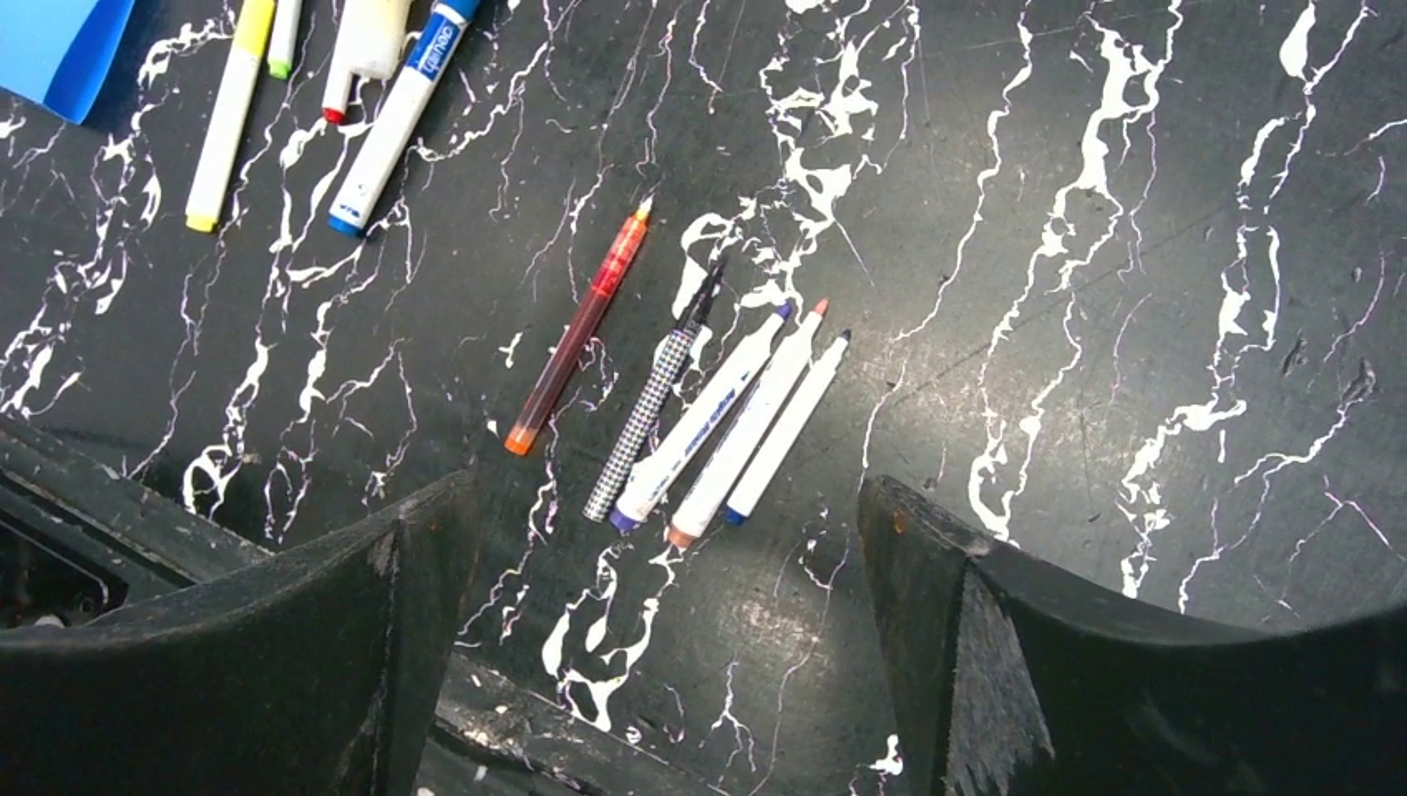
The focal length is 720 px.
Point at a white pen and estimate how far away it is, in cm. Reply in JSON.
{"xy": [798, 410], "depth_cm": 28.0}
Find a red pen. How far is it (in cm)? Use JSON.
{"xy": [593, 305], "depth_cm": 30.1}
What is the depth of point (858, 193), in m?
0.288
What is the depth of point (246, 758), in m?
0.071
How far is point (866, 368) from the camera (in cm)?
28.1
